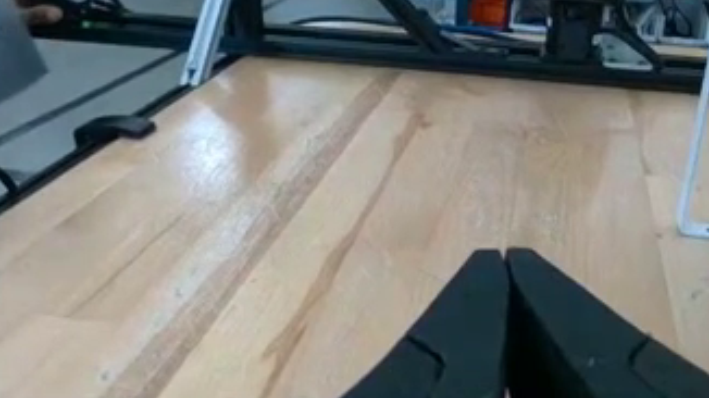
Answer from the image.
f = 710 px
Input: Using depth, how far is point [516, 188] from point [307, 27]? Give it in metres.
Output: 0.421 m.
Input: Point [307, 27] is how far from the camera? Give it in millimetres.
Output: 838 mm.
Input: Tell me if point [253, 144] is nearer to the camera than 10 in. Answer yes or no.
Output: No.
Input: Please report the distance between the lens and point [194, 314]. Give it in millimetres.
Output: 390 mm.
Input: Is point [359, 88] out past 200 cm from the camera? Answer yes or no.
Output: No.
